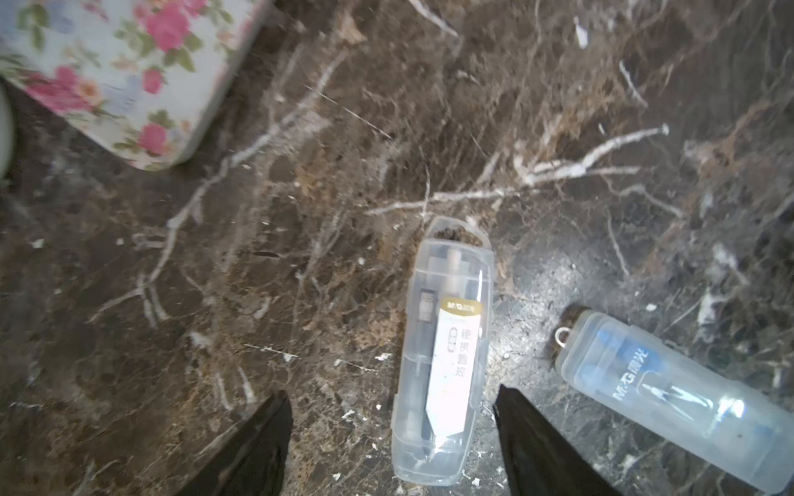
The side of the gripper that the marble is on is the left.
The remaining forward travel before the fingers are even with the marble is 8.4 cm.
